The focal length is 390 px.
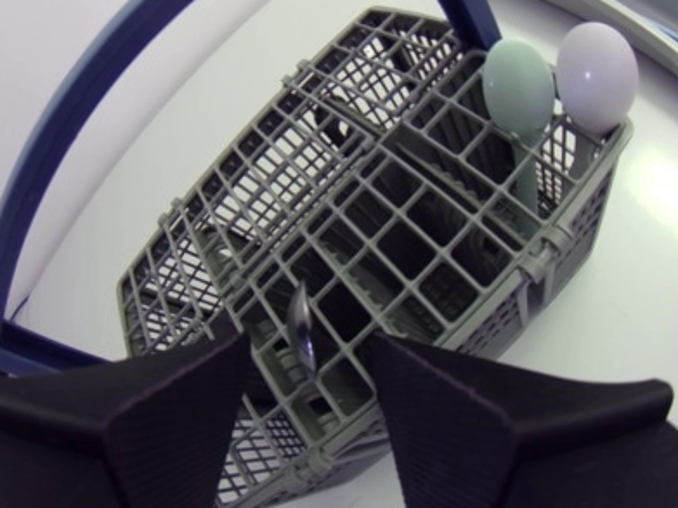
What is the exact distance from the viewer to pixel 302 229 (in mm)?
144

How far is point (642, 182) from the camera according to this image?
0.190m

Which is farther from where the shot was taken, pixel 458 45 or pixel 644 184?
pixel 644 184

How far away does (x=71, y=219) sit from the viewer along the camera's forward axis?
1.824 ft

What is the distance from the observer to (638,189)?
0.191 metres

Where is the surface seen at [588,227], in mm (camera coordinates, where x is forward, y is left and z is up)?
(148, -110, 10)

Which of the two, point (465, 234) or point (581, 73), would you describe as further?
point (465, 234)

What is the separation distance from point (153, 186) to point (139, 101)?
16.8 cm

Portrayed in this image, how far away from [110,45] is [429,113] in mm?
111

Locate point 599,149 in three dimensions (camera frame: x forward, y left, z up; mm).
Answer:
(103, -84, 32)

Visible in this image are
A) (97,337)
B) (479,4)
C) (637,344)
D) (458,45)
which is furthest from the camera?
(97,337)

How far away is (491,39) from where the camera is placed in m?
0.128

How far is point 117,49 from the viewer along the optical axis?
2.71 inches

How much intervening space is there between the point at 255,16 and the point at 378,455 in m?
0.553

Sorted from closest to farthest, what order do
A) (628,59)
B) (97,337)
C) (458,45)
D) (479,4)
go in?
(628,59), (479,4), (458,45), (97,337)

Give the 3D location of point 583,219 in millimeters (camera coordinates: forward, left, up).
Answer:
(133, -96, 13)

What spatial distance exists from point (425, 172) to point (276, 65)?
34.5 centimetres

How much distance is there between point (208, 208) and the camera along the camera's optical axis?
180 millimetres

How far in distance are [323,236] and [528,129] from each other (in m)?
0.081

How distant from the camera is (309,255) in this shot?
0.143m

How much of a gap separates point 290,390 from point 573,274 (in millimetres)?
169

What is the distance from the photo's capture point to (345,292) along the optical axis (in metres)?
0.134

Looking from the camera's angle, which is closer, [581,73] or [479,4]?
[581,73]
